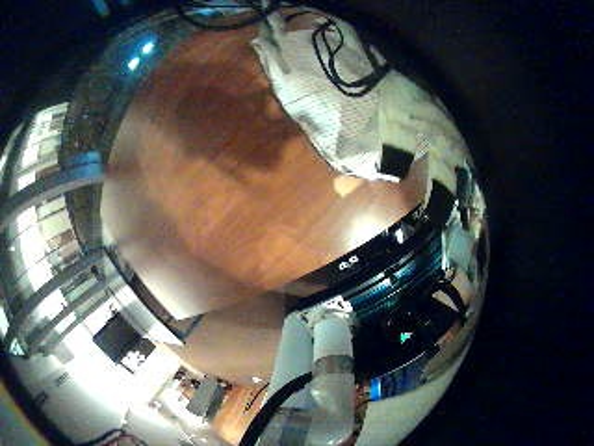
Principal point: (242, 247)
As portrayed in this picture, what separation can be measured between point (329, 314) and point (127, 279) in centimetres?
105.3

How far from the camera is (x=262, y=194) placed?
0.689 feet

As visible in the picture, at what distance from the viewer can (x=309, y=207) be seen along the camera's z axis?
19.3 cm

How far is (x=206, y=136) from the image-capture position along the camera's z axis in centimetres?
19.7

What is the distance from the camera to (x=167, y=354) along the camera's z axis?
4.310 m

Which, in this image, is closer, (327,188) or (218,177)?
(327,188)

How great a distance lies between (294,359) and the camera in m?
0.744

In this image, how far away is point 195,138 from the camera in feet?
0.666

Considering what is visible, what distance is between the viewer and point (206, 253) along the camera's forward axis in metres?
0.305

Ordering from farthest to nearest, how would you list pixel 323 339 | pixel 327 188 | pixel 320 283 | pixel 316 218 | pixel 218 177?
pixel 320 283 > pixel 323 339 > pixel 218 177 > pixel 316 218 > pixel 327 188

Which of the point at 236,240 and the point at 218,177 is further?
the point at 236,240

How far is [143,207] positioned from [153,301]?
8.583 ft

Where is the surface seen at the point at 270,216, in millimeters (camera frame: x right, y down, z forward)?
(46, -50, 221)

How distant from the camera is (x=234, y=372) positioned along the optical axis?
2.665 m

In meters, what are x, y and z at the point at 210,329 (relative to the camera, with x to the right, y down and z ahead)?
(-0.486, 1.295, 1.953)

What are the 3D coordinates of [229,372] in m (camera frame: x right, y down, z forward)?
(-0.326, 3.271, 2.826)

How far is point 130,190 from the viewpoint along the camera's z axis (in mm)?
322

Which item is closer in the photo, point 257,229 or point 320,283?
point 257,229

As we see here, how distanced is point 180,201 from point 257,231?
173 millimetres

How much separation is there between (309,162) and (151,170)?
332 millimetres

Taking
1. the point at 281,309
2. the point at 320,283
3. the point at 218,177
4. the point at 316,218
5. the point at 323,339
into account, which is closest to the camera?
the point at 316,218

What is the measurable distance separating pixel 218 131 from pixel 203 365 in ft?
15.970

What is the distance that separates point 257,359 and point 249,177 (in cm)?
265.9
